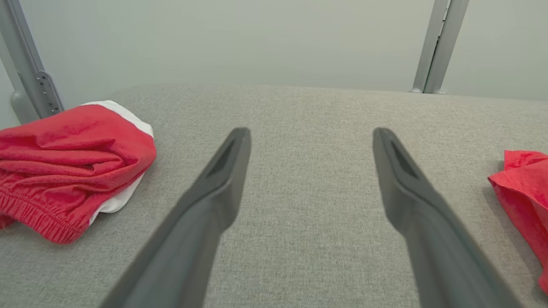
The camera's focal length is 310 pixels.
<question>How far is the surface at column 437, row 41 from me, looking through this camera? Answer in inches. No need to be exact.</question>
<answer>27 in</answer>
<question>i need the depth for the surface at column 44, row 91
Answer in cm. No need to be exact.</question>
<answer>86 cm</answer>
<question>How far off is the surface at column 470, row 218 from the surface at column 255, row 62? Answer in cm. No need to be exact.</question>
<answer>61 cm</answer>
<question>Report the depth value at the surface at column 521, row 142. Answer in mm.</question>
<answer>340 mm</answer>
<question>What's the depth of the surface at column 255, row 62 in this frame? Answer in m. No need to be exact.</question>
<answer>0.75 m</answer>
